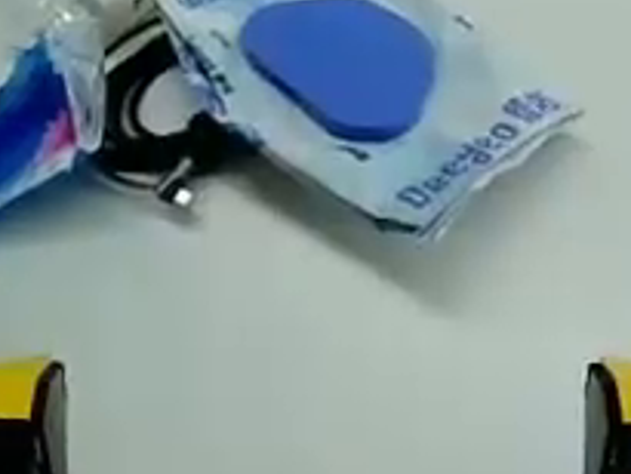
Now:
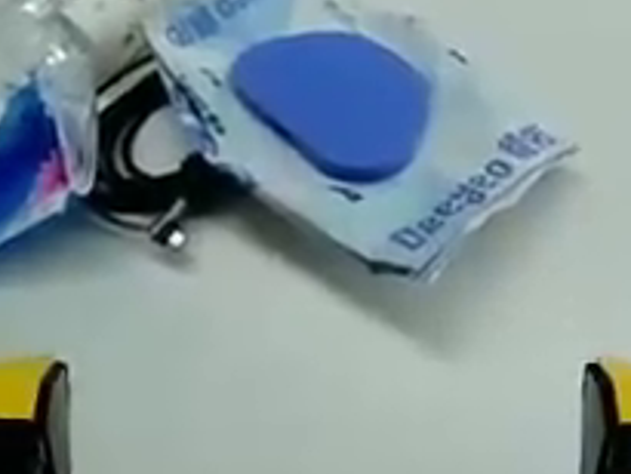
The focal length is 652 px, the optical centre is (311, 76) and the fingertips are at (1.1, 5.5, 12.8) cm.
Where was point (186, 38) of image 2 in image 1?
[195, 0]
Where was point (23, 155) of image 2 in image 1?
[30, 114]
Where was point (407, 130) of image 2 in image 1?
[414, 93]
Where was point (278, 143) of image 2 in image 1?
[285, 103]
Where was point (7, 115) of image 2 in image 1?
[15, 75]
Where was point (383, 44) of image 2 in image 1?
[391, 9]
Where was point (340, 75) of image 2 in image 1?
[347, 38]
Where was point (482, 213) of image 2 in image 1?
[487, 174]
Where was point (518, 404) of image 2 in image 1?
[521, 366]
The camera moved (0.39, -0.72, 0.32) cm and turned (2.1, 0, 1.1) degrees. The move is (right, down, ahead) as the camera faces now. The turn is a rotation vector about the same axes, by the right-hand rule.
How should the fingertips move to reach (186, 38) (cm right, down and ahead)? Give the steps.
Same point in image 1: (195, 0)
Lens distortion: too large to triangulate
Depth by eye ≈ 34.8 cm
Right of the camera = (x − centre x) × depth / focal length = (186 − 311) × 34.8 / 652 = -6.7 cm
Down from the camera = (y − centre y) × depth / focal length = (38 − 76) × 34.8 / 652 = -2.0 cm
Offset = (right, down, depth) − fingertips = (-6.7, -2.0, 34.8) − (1.1, 5.5, 12.8) = (-7.8, -7.5, 22.0) cm
Between the fingers? no
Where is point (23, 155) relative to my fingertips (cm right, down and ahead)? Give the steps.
Same point in image 1: (30, 114)
Lens distortion: too large to triangulate
Depth by eye ≈ 31.4 cm
Right of the camera ≈ -15.1 cm
Down from the camera ≈ 4.1 cm
Offset = (right, down, depth) − fingertips = (-15.1, 4.1, 31.4) − (1.1, 5.5, 12.8) = (-16.2, -1.4, 18.6) cm
Between the fingers? no
